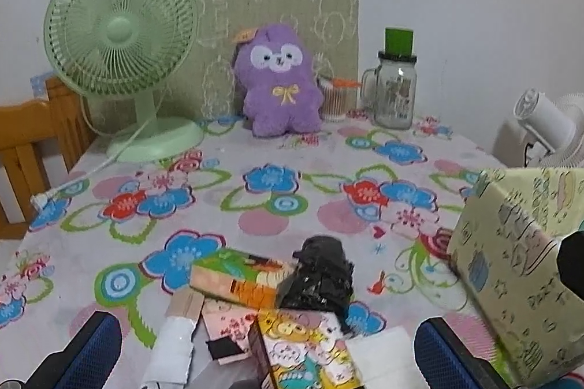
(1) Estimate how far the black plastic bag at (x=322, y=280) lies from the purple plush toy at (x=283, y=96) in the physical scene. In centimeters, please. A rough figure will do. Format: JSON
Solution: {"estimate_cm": 40}
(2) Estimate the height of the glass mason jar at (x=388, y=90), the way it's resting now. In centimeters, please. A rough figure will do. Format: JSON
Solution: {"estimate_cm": 13}
